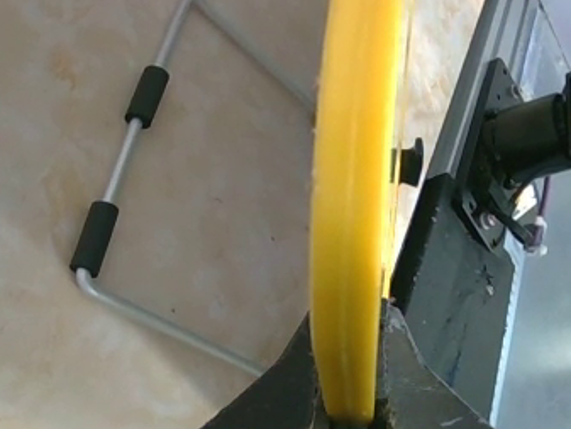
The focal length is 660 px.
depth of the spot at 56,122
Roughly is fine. 25 cm
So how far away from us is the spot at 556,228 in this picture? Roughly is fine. 64 cm
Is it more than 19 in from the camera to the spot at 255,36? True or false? false
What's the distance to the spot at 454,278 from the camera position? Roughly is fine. 45 cm
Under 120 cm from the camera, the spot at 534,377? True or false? true
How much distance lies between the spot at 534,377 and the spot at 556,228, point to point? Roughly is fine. 18 cm
